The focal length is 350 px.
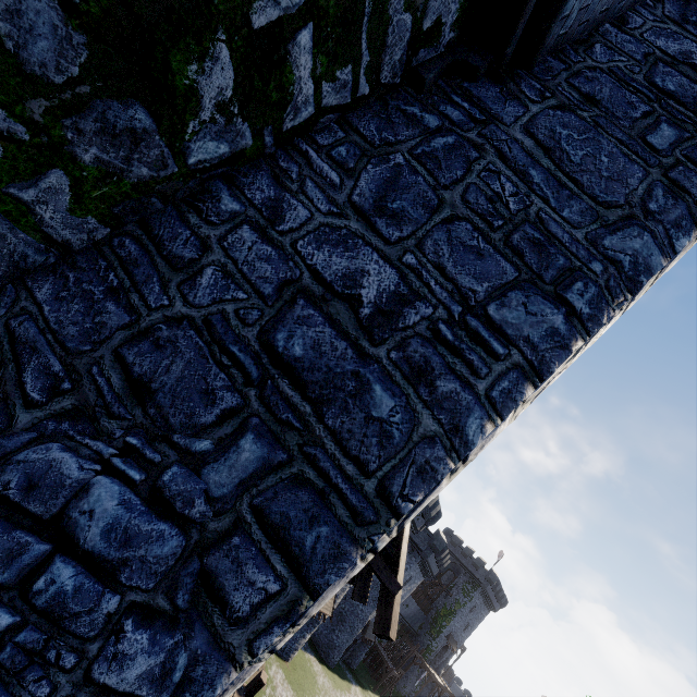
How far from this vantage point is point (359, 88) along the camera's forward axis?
3.11m

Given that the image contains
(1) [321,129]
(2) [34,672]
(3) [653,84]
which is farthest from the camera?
(3) [653,84]

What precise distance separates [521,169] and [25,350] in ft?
13.6

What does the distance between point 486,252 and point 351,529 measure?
2.30 metres

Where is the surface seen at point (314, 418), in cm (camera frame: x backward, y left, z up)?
(-227, 22, -46)

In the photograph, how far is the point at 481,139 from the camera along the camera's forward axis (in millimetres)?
3270

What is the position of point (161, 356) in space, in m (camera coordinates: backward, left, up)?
(-2.34, 1.25, -0.05)

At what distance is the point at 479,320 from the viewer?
103 inches

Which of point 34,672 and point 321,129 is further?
point 321,129

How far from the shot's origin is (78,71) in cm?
181

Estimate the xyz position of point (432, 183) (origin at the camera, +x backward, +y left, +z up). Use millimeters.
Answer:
(-3041, -736, 1440)

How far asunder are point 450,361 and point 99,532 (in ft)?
7.50

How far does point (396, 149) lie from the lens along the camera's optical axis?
3.14m

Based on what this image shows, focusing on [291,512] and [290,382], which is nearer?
[291,512]

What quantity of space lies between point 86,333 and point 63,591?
1.49 meters

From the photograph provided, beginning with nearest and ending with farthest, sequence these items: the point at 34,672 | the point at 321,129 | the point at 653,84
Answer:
the point at 34,672
the point at 321,129
the point at 653,84

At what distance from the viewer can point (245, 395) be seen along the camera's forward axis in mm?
2289

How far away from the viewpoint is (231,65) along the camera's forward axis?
227 centimetres

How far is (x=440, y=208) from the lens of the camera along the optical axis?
116 inches

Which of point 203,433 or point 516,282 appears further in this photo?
point 516,282

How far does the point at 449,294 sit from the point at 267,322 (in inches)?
54.4

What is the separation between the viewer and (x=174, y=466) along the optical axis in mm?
2066

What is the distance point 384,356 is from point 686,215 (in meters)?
3.20
